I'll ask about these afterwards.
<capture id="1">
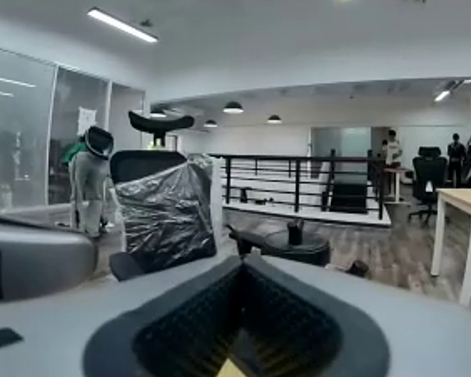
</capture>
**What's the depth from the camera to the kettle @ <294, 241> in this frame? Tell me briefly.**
Estimated at 0.39m.

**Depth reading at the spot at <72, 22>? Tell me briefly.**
I'd say 3.50m.

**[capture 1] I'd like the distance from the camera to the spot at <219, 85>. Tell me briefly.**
4.42m.

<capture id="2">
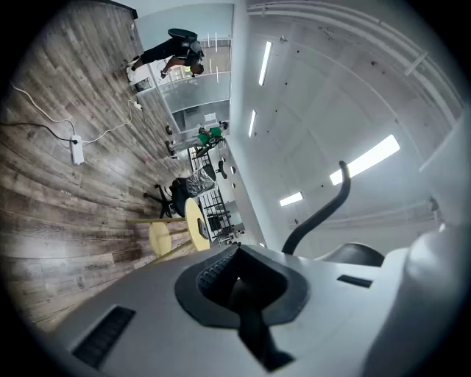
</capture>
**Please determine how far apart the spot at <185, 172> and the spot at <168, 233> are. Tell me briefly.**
The distance is about 3.05m.

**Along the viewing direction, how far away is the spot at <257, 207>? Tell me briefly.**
Its depth is about 4.70m.

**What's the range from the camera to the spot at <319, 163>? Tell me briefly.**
Approximately 2.57m.

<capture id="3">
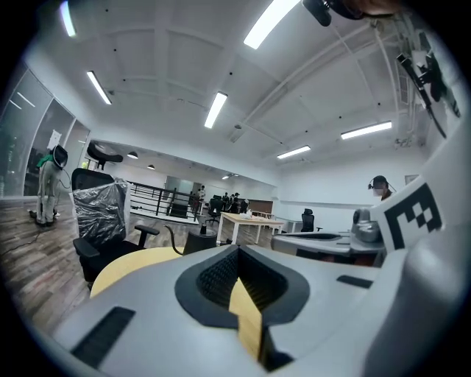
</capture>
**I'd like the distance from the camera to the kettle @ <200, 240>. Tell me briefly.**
Roughly 0.34m from the viewpoint.

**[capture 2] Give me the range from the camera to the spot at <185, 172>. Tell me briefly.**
The depth is 3.78m.

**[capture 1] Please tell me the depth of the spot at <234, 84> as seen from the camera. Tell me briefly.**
The spot at <234, 84> sits about 4.26m away.

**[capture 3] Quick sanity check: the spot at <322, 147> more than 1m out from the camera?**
Yes

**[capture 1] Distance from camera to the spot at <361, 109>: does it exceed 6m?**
No

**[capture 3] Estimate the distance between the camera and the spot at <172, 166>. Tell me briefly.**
Somewhere near 4.64m.

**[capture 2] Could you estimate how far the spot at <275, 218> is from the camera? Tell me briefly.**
Around 4.57m.

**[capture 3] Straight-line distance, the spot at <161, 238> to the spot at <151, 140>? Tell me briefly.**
My estimate is 3.16m.

